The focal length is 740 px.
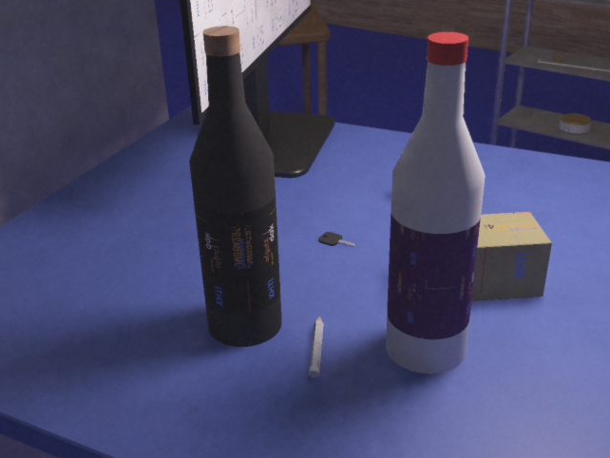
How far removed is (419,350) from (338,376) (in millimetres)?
78

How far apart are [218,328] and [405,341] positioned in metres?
0.182

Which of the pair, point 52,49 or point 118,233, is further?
point 52,49

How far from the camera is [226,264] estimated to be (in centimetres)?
67.9

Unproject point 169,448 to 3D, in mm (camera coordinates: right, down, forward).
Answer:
(-113, 183, 615)

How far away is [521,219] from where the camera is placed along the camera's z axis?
79.6 centimetres

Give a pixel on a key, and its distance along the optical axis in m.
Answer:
(333, 239), 0.892 m

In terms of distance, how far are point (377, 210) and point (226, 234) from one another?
1.112ft

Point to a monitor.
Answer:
(263,17)

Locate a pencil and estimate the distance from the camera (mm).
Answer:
(315, 349), 708 mm

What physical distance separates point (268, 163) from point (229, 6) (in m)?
0.342

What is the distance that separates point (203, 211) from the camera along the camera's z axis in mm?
661

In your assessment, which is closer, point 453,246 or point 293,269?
point 453,246

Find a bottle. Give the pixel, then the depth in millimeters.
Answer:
(235, 205), 647 millimeters

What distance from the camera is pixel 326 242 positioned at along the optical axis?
887 millimetres

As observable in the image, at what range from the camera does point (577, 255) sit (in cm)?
85.6

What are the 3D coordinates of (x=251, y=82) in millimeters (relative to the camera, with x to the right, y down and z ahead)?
(-78, -213, 1074)

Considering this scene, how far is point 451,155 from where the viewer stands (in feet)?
1.939

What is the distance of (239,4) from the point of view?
944mm

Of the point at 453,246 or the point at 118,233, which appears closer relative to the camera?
the point at 453,246

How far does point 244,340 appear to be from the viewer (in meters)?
0.723
